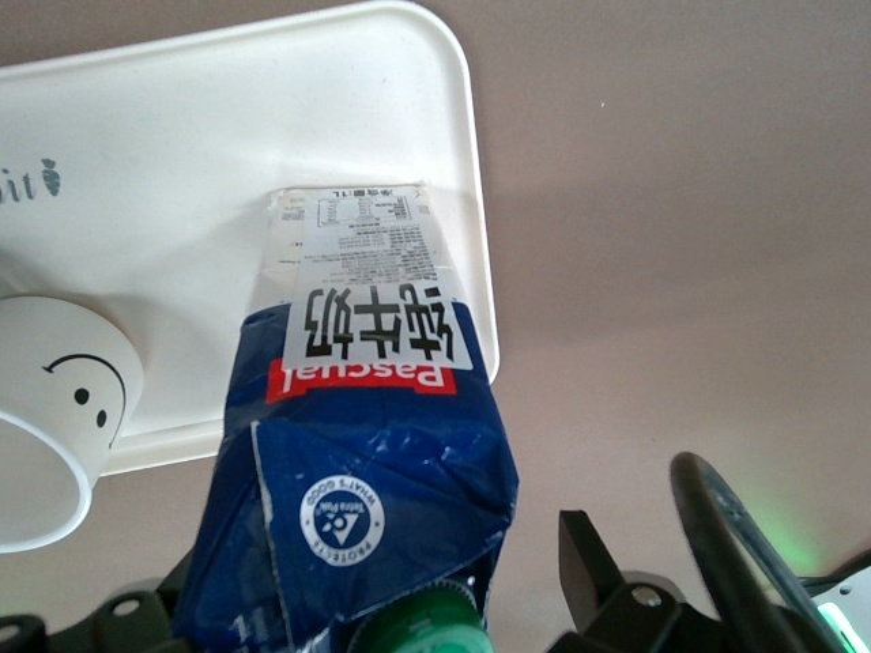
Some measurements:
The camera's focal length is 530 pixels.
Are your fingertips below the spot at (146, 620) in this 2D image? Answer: no
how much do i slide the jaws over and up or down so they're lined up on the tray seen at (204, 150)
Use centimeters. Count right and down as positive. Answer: (-9.5, -13.2)
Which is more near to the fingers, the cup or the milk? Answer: milk
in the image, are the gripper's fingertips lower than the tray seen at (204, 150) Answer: yes
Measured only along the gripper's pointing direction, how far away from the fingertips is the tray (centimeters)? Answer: 9.2
